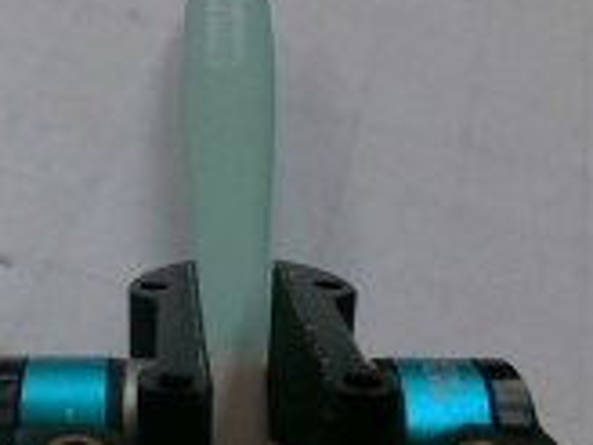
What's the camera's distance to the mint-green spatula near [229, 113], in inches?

5.4 in

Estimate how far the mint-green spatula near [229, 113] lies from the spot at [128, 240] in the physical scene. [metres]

0.033 m

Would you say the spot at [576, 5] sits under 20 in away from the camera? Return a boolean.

true

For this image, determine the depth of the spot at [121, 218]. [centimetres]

15.4 cm

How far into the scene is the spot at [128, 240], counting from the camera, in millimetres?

150 mm

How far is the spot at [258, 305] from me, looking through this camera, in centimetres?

10.9 cm

